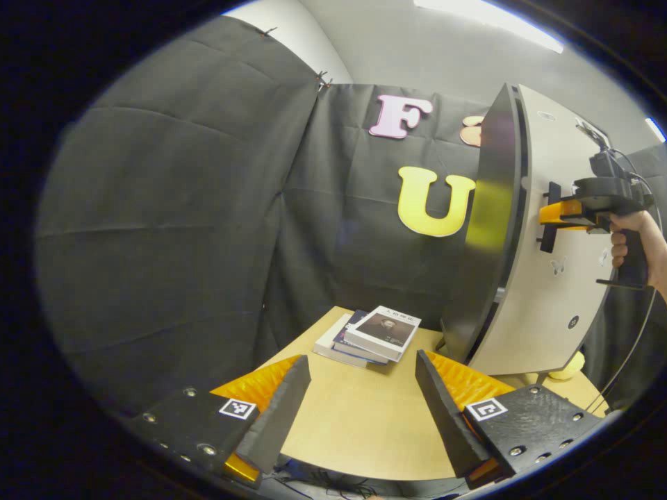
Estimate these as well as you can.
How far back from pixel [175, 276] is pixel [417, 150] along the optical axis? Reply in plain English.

That's about 31.1 cm.

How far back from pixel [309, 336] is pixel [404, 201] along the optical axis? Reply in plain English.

That's about 20.6 cm.

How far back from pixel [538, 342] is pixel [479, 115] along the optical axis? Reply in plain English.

That's about 47.8 cm.

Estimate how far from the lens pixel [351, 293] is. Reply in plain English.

Maybe 102.1 cm.

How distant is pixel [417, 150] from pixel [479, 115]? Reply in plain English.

The distance is about 49.1 cm.

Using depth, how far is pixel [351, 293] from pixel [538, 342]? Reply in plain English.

~81.0 cm

